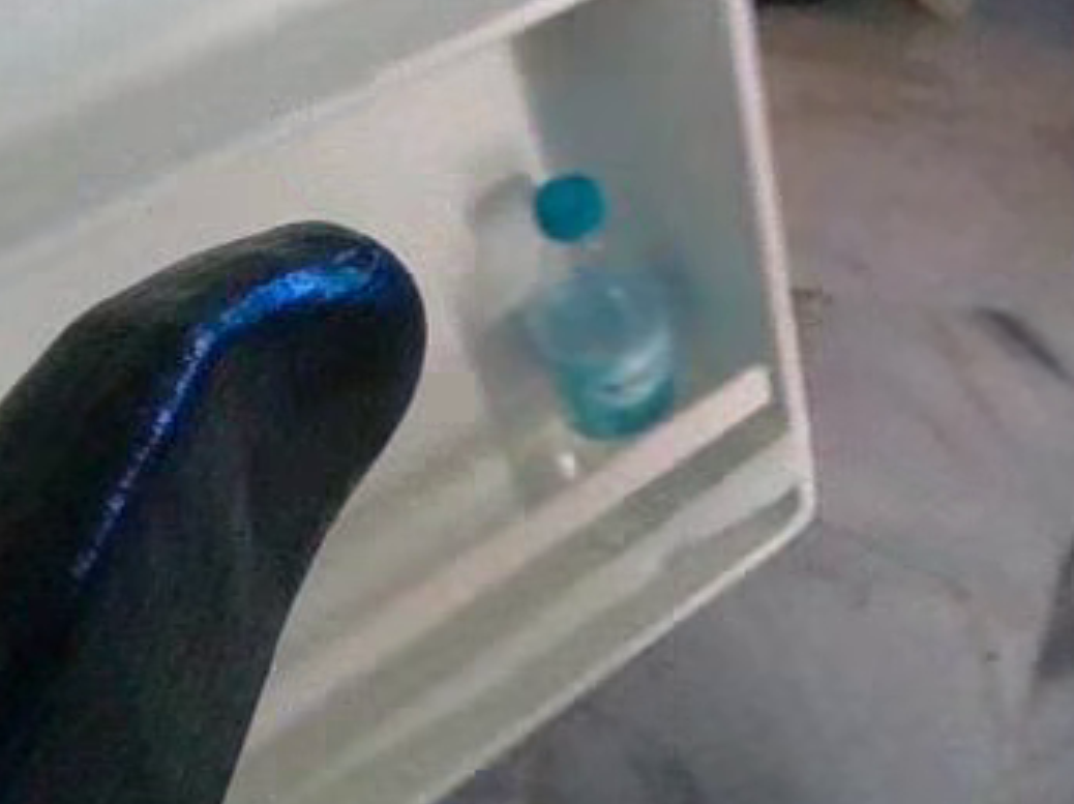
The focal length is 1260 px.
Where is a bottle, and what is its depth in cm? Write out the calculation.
Pixel: (600, 324)
Edges: (531, 337), (654, 278)
Size in pixels = sqrt((654 - 531)^2 + (337 - 278)^2) = 136 px
True size ≈ 6.4 cm
Depth = focal length * true size / size in pixels = 1260 * 6.4 / 136 = 59.3 cm
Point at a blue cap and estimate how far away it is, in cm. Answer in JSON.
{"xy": [566, 200], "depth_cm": 55.1}
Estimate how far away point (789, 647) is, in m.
0.956
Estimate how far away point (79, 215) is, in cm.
38.6
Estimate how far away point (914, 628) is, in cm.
95.3
